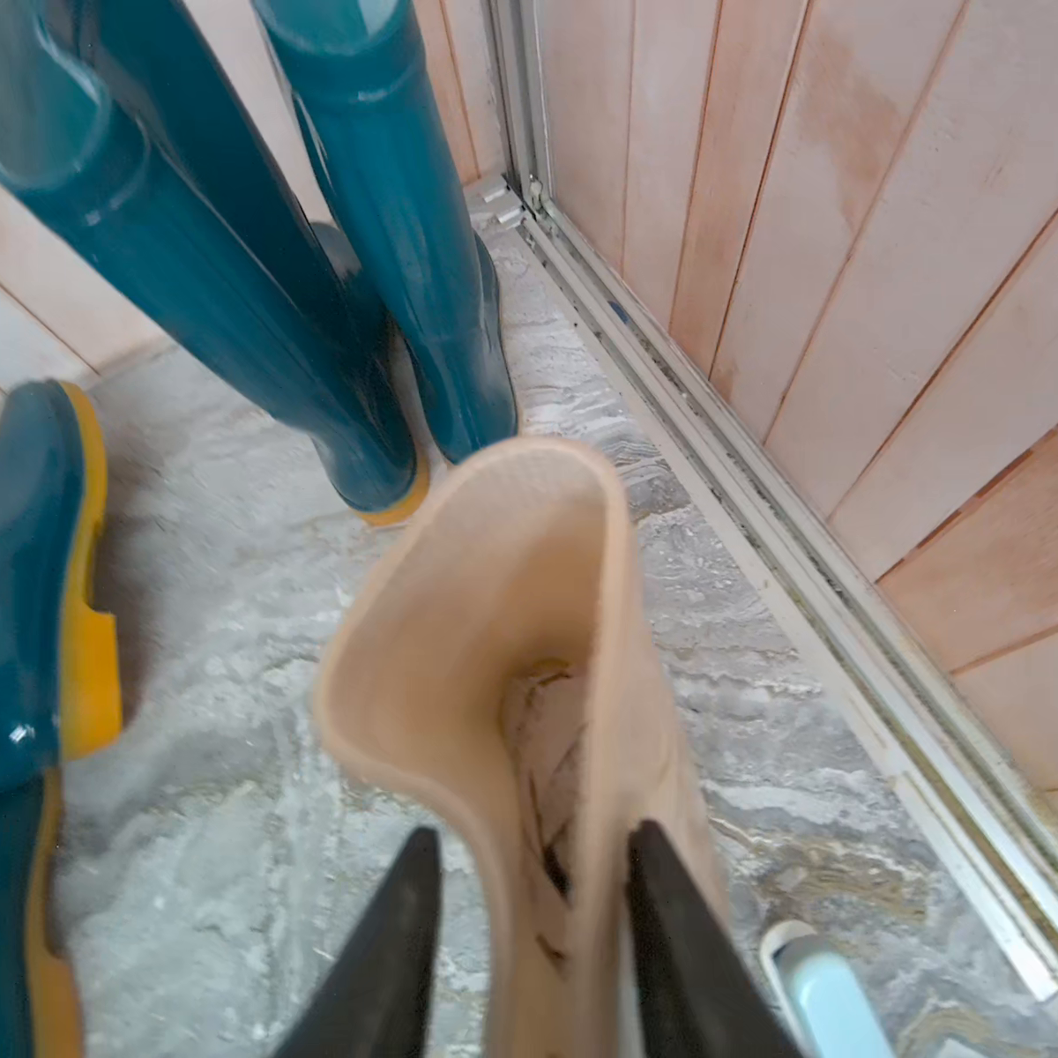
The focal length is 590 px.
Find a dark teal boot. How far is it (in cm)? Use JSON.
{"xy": [353, 60], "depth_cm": 16.1}
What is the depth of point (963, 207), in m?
0.237
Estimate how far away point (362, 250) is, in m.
0.227
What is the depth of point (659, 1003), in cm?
7.3
